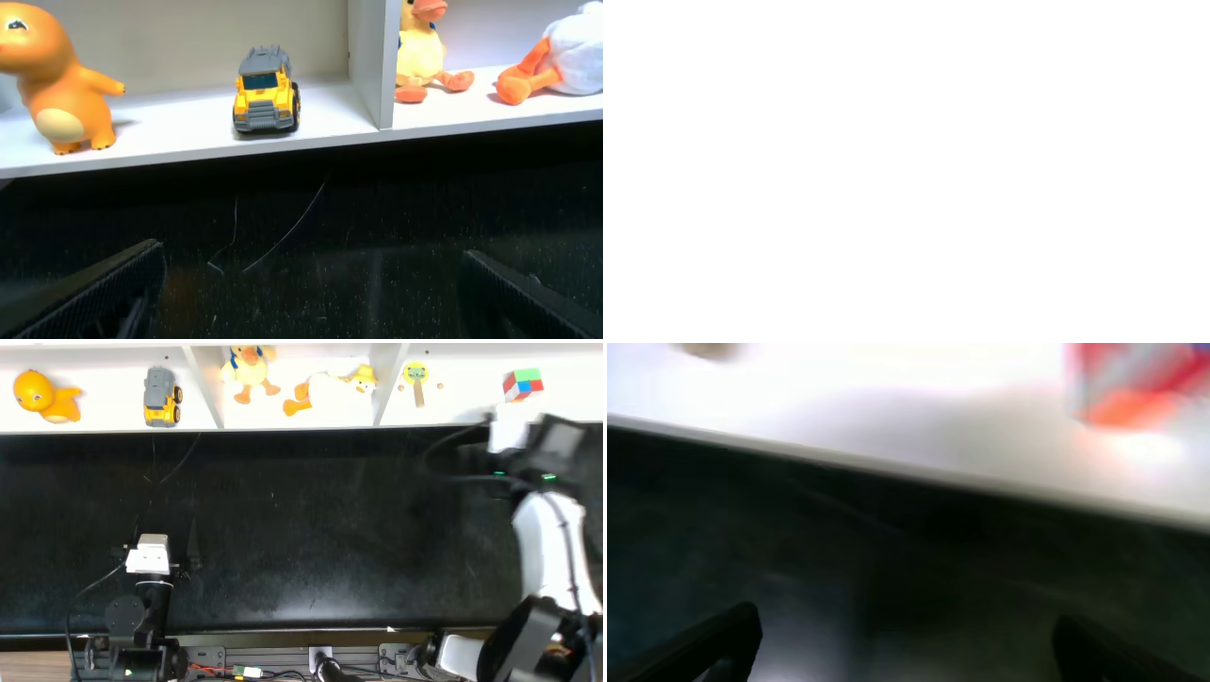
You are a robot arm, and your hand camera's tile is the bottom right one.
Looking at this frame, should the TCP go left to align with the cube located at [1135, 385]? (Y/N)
N

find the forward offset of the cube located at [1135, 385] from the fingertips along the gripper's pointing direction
About 11.5cm

